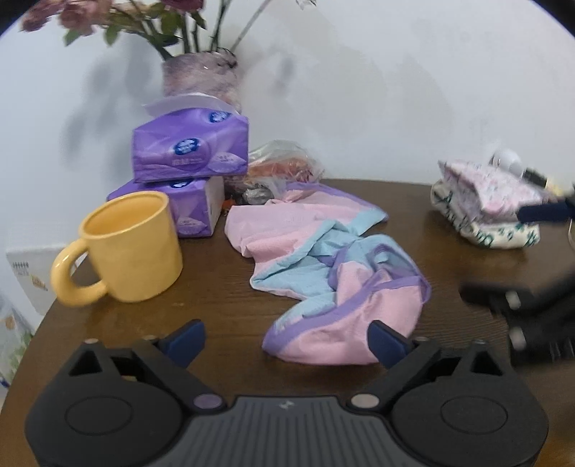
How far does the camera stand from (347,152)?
490 millimetres

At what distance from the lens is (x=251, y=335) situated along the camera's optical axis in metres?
0.200

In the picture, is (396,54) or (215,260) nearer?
(215,260)

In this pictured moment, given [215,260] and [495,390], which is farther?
[215,260]

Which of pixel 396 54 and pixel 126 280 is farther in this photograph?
pixel 396 54

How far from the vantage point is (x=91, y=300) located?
0.204 meters

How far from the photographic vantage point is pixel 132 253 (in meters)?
0.200

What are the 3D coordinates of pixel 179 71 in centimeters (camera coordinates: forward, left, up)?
(28.9, 15.6, 26.7)

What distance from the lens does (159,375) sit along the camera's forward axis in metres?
0.066

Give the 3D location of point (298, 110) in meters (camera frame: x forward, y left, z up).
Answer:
(0.441, -0.019, 0.274)

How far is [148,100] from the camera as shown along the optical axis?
40.4cm

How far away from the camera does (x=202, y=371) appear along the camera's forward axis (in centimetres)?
17.1

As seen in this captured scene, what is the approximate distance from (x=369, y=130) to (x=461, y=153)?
240mm

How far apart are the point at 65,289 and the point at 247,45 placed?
47.0 cm

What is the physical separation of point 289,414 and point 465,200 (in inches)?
14.43

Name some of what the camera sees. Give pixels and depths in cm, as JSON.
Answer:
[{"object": "brown table", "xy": [223, 309], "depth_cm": 22.1}, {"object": "yellow mug", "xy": [133, 248], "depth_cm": 19.8}, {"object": "plastic bag", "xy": [284, 162], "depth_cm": 38.0}]

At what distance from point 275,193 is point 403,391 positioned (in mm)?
346

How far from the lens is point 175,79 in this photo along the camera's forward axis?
296mm
